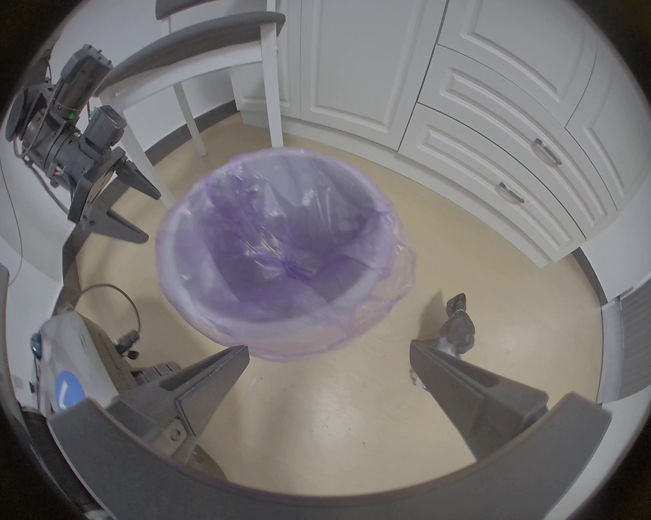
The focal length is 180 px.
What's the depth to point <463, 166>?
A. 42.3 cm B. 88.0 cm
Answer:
A. 42.3 cm
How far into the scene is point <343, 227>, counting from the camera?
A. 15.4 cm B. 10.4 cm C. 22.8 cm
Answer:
C. 22.8 cm
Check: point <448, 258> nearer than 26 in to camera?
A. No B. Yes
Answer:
B. Yes
